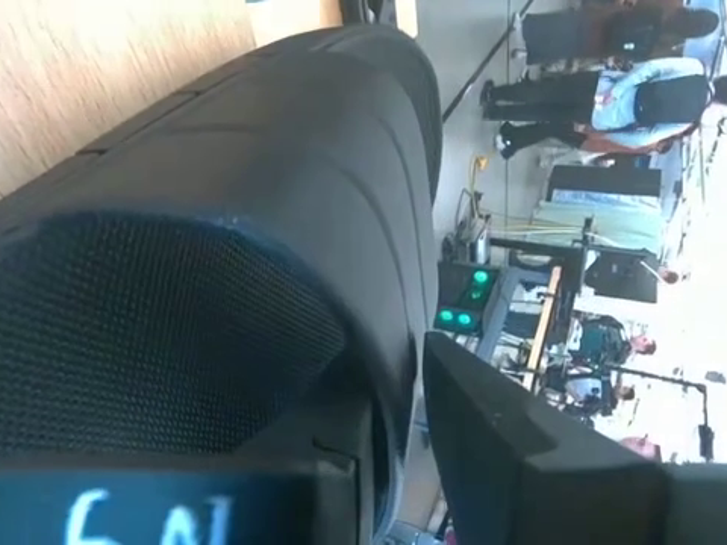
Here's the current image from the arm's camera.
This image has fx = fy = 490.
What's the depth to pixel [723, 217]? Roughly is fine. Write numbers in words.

three hundred ninety-five centimetres

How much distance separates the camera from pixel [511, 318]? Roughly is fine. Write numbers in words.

three hundred forty-two centimetres

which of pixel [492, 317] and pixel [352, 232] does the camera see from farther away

pixel [492, 317]

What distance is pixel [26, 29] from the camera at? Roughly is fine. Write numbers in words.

twenty-two centimetres

